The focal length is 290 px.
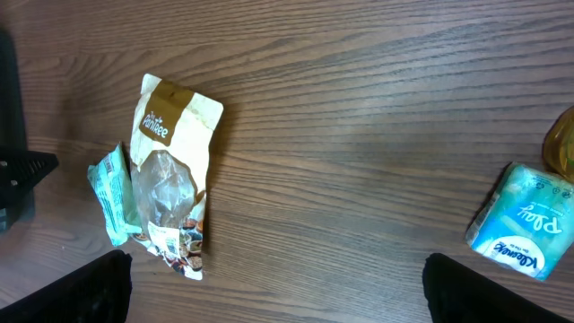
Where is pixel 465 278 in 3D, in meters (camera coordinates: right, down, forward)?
(0.047, 0.031, 0.075)

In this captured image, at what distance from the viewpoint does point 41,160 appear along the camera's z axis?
12.94 inches

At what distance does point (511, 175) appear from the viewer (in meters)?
0.212

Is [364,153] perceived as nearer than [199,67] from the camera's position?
Yes

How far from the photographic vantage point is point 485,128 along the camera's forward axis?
0.768 ft

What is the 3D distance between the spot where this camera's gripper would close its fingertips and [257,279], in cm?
27.6

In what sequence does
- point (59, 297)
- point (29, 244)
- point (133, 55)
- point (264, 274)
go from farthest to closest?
point (29, 244)
point (133, 55)
point (264, 274)
point (59, 297)

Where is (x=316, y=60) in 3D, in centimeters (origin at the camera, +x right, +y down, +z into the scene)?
(3.1, -9.6, 28.1)

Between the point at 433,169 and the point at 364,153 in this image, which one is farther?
the point at 364,153

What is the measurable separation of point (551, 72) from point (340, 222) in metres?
0.208

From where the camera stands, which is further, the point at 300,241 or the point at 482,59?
the point at 300,241

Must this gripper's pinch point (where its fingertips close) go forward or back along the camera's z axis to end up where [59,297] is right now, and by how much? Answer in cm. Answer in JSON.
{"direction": "back", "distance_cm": 3.0}

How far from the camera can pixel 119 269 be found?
0.290 feet

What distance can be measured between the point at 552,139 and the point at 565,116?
1.8 cm

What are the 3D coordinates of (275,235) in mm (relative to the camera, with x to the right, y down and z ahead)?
(-10, 85, 329)

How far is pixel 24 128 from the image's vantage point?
1.626ft

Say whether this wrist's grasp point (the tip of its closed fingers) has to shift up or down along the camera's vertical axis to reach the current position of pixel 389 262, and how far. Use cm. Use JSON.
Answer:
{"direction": "down", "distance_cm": 6.5}

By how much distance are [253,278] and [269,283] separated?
2.1cm

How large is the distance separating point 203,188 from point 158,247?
10.3 centimetres

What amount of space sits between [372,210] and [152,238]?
0.865ft

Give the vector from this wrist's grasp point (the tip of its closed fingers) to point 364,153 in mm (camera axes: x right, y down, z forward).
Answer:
(76, -41, 181)

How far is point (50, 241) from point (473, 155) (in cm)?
66.3

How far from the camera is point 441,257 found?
0.087m

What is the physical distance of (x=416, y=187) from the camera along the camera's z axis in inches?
10.31

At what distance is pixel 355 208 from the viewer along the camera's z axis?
28.7cm

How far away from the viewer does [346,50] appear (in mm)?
268

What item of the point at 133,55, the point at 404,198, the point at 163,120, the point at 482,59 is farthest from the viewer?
the point at 133,55
